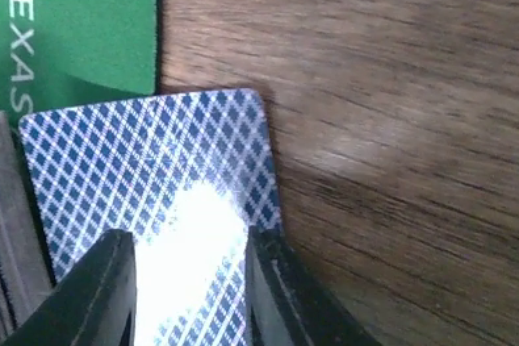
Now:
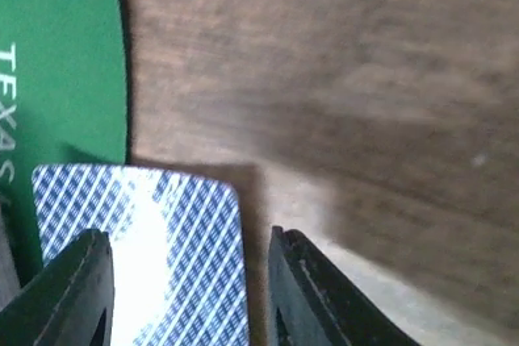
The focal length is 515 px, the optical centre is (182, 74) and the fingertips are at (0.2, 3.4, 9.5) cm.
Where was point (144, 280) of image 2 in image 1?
[170, 237]
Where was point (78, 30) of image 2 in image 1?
out of view
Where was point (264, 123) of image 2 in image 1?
[327, 19]
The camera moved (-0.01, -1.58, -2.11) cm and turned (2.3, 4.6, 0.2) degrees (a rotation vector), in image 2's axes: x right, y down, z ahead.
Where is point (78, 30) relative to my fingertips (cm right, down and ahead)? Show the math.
Match in image 1: out of view, so can't triangulate
Estimated depth ≈ 13.3 cm
Right of the camera = (x - centre x) × depth / focal length = (78 - 182) × 13.3 / 515 = -2.7 cm
Down from the camera = (y - centre y) × depth / focal length = (30 - 74) × 13.3 / 515 = -1.1 cm
From the fingertips = (right, down, depth) - fingertips = (-2.7, -1.1, 13.3) - (0.2, 3.4, 9.5) = (-2.9, -4.5, 3.8) cm
If I closed now, would that point be between the fingertips? no
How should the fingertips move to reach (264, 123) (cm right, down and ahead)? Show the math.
Match in image 1: (327, 19)
Lens distortion: small
With the camera's turn undone = (327, 19) rotated by (-2.3, -4.6, -0.2) degrees = (283, 40)
Disparity in y = 40 - 123 = -83 px
Pixels from centre = 40 - 74 = -34 px
Depth = (focal length × move down - pixels from centre × move ahead) / disparity = (515 × (-1.58) - (-34) × (-2.11)) / (-83) = (-813.7 - 71.74) / (-83) = -885.44 / (-83) = 10.7 cm
Right of the camera = (x - centre x) × depth / focal length = (264 - 182) × 10.7 / 515 = 1.7 cm
Down from the camera = (y - centre y) × depth / focal length = (123 - 74) × 10.7 / 515 = 1.0 cm
From the fingertips = (right, down, depth) - fingertips = (1.7, 1.0, 10.7) - (0.2, 3.4, 9.5) = (1.5, -2.4, 1.2) cm
If I closed now, would that point be between the fingertips? no
